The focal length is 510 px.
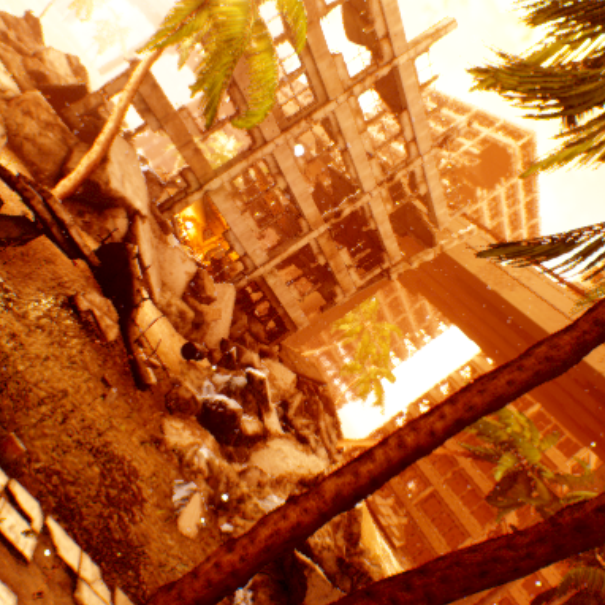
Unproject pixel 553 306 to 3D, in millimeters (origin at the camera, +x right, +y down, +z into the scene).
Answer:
(15606, 107, 31539)

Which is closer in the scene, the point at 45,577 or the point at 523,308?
the point at 45,577

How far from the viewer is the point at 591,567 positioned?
19210mm

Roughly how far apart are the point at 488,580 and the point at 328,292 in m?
25.1

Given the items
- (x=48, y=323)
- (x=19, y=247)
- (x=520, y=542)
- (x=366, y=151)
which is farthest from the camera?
(x=366, y=151)

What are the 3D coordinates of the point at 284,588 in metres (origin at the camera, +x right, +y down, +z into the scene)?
(-0.31, 4.90, 9.19)

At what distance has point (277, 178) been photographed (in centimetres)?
2052

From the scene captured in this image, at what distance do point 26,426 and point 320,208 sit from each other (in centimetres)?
2753

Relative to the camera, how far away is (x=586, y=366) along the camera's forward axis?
1159 inches

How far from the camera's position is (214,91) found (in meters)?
9.94

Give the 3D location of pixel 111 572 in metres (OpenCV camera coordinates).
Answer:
(-2.35, 3.30, 6.53)

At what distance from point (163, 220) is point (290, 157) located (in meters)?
5.61

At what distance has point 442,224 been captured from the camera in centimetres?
2678

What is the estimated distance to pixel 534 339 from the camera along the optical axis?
34831 mm

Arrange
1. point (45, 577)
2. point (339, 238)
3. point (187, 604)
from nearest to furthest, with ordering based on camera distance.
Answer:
point (45, 577)
point (187, 604)
point (339, 238)

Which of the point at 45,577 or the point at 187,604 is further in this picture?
the point at 187,604

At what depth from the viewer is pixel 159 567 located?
7.35m

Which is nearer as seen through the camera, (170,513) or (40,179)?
(170,513)

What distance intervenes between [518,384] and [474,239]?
33.9 meters

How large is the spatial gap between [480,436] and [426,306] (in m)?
48.8

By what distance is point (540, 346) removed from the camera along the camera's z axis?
5.06m

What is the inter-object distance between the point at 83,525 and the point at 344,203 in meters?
18.9

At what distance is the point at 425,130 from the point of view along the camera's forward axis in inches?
884
